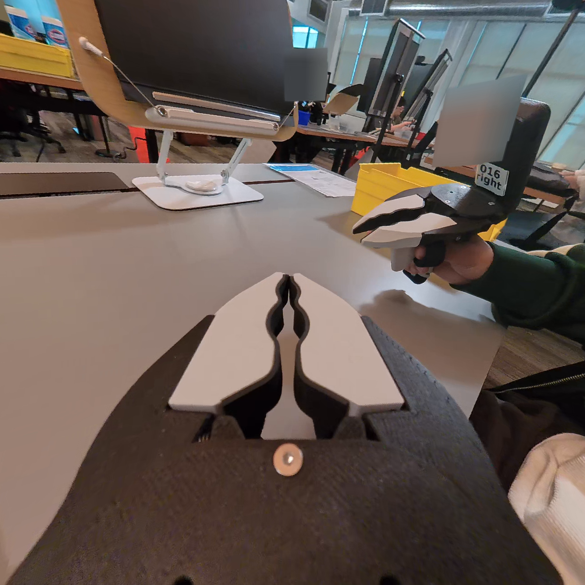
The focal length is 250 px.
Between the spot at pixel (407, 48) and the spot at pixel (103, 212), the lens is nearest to the spot at pixel (103, 212).
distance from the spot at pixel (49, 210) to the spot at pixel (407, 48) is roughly 58.0 in
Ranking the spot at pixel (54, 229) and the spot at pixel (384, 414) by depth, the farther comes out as the spot at pixel (54, 229).
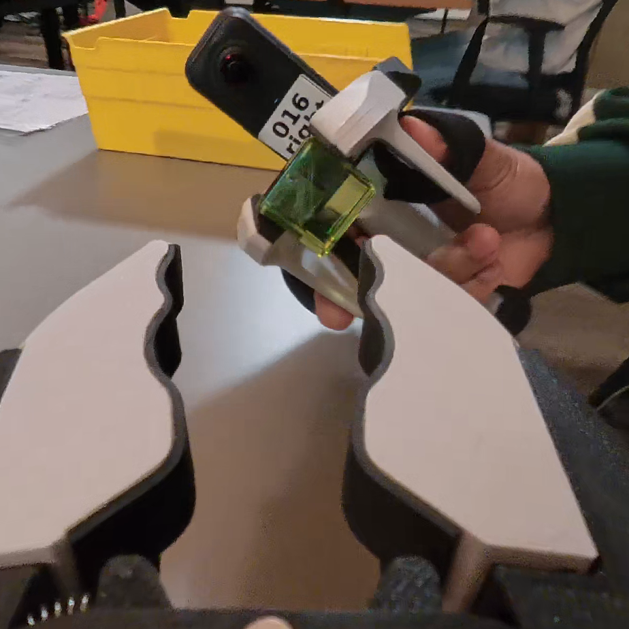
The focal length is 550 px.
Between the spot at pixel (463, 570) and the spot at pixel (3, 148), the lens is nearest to the spot at pixel (463, 570).
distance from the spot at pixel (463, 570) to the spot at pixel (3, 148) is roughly 21.9 in
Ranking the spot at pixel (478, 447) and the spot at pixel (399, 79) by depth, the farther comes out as the spot at pixel (399, 79).
